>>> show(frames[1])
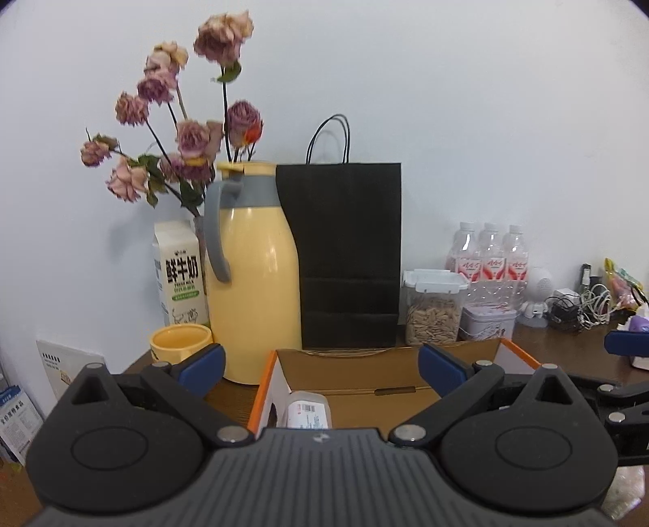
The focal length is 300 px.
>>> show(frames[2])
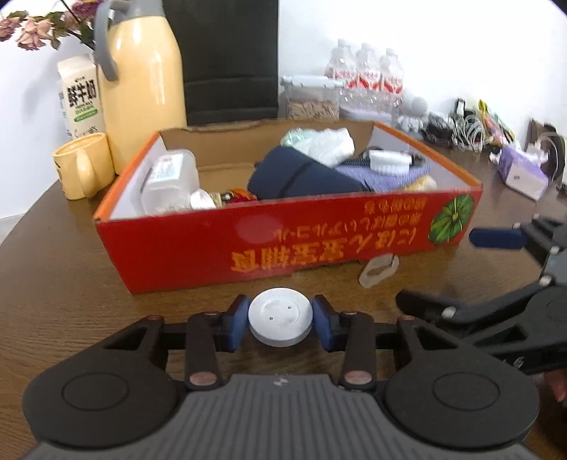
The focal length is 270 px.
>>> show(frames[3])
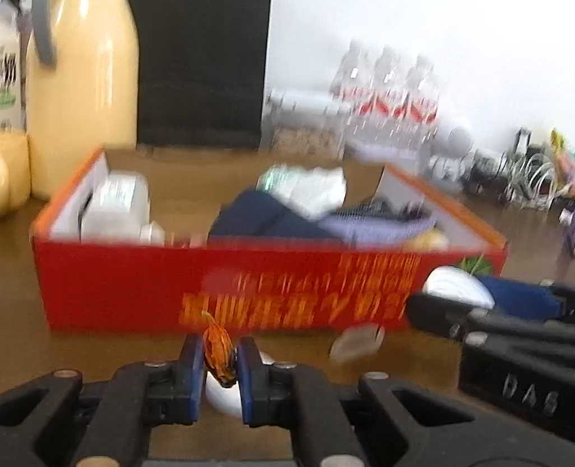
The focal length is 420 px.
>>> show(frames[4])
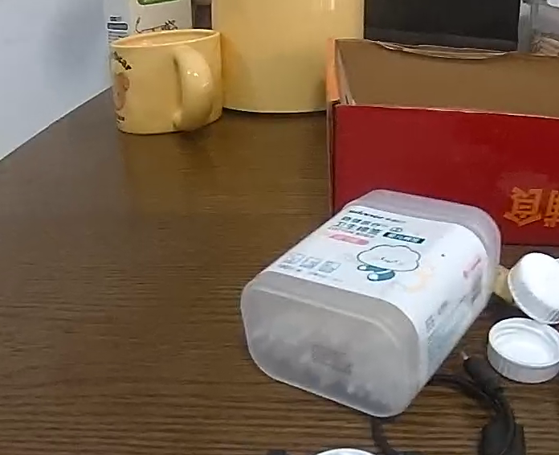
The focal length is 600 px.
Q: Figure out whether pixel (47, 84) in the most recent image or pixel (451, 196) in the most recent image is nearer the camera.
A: pixel (451, 196) in the most recent image
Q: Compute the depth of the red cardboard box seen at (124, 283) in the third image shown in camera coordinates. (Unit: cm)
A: 22.6 centimetres
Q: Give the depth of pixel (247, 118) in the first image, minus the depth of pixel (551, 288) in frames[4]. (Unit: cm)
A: 19.8 centimetres
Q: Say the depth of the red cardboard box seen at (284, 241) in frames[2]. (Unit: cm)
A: 18.0 centimetres
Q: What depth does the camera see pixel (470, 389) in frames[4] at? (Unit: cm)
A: 19.5 centimetres
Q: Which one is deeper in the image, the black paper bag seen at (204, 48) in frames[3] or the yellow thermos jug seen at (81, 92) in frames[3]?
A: the black paper bag
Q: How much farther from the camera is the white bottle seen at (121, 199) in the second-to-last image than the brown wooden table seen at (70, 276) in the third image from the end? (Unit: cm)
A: 8.9 centimetres
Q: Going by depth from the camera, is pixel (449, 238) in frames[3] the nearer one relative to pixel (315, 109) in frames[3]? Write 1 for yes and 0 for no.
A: 1
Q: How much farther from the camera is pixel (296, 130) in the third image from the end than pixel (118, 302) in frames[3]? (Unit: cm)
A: 11.4 centimetres
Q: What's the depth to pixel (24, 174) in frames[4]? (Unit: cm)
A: 43.6 centimetres
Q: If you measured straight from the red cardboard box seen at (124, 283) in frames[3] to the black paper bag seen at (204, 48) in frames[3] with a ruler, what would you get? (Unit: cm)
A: 42.3 centimetres
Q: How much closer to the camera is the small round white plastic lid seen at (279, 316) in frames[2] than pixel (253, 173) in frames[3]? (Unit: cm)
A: 31.1 centimetres
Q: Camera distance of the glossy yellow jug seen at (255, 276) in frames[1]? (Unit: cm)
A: 38.9 centimetres
